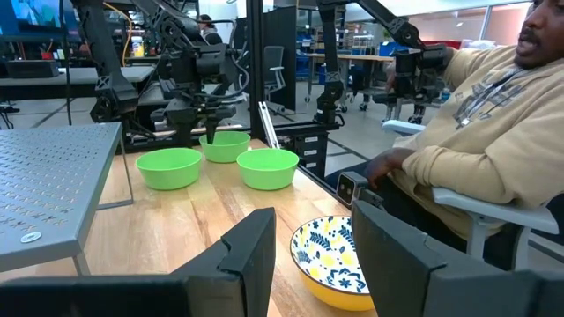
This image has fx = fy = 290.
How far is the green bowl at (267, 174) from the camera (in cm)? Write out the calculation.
Physical size ≈ 10.0 cm
Edge pixels: (240, 169), (295, 169)
Size in the image = 295 − 240 = 55 px
Depth = focal length × physical size ÷ size in the image = 290 × 10.0 ÷ 55 = 52.7 cm
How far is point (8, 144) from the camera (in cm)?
32.7
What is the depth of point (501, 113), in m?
0.538
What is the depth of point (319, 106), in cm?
95.1
